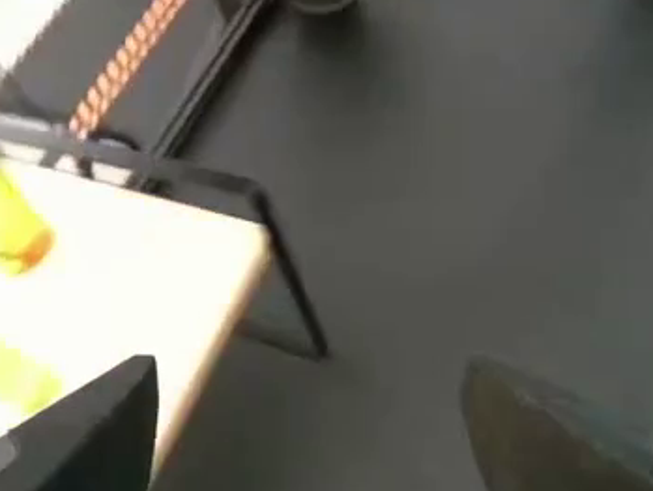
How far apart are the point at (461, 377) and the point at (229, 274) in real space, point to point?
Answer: ~179mm
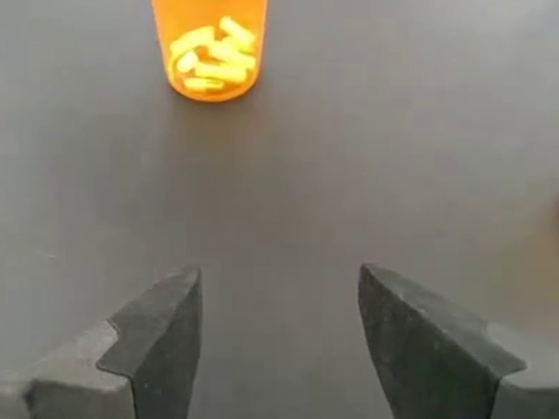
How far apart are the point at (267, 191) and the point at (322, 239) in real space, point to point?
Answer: ~26mm
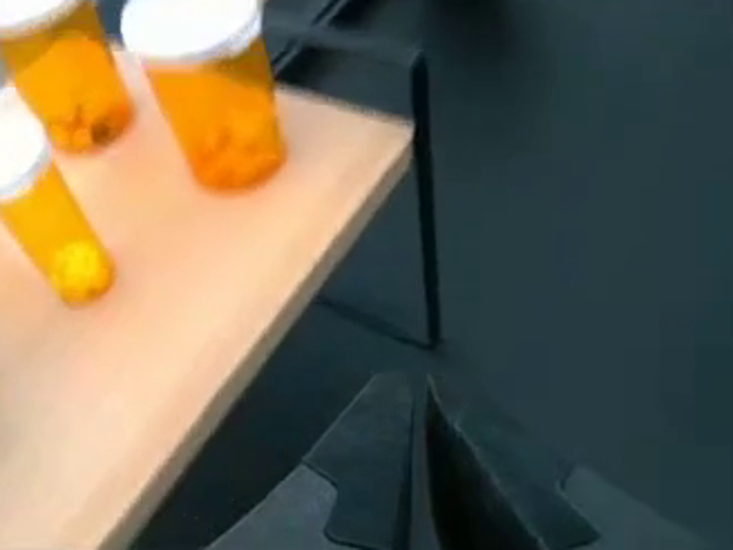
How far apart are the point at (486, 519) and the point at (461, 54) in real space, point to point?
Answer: ~526mm
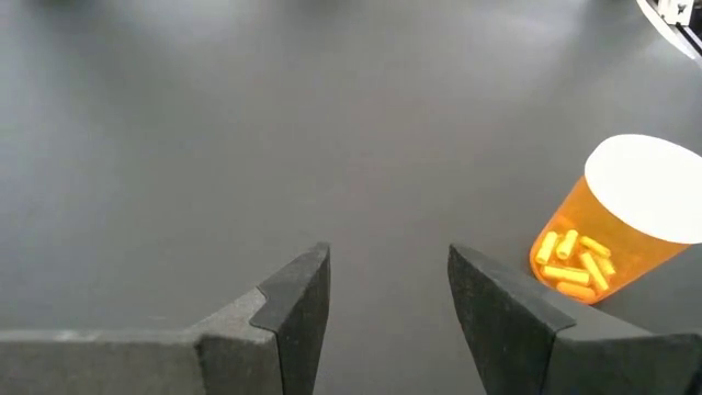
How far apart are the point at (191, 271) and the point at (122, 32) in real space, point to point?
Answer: ~262mm
